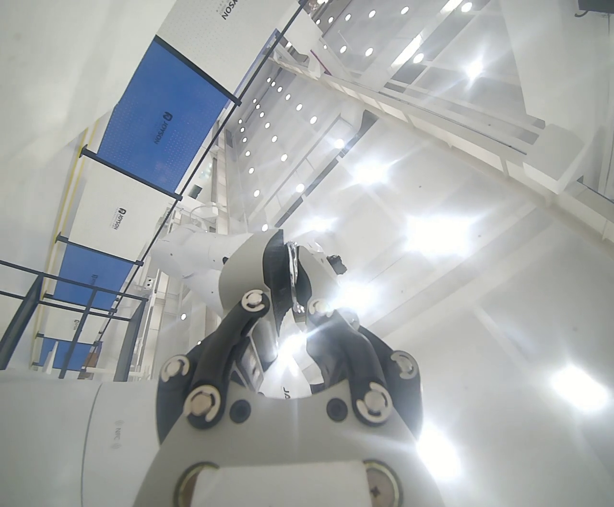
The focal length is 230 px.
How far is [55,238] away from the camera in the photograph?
3.172 m

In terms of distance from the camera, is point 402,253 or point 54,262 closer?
point 54,262

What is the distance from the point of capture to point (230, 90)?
2.392 meters

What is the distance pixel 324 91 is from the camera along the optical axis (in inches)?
329.63

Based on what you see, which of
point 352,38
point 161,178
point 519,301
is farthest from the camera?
point 352,38

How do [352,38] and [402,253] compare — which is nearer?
[402,253]

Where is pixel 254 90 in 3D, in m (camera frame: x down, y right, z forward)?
(-7.484, -1.985, 10.296)

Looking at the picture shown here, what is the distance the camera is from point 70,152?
234.3 cm

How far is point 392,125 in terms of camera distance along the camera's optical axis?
20.537ft

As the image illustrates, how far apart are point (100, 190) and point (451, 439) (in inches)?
244.36

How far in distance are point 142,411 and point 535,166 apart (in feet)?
15.269

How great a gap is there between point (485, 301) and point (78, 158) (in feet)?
20.289

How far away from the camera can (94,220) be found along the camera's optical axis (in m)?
3.158

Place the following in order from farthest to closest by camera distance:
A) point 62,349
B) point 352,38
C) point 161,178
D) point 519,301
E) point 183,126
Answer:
point 352,38
point 62,349
point 519,301
point 161,178
point 183,126

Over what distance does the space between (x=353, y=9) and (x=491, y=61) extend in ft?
18.110

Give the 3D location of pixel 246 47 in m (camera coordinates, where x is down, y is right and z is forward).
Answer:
(-2.016, -0.503, 2.143)

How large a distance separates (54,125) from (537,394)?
4668mm

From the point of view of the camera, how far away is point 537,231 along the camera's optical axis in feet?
11.139

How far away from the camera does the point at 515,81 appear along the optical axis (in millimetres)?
3805

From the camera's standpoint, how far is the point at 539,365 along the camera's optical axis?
281.5 cm

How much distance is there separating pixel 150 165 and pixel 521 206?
18.964 feet

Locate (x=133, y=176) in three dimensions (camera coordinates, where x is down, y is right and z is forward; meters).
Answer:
(-0.981, -2.116, 2.854)

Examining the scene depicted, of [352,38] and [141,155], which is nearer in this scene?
[141,155]
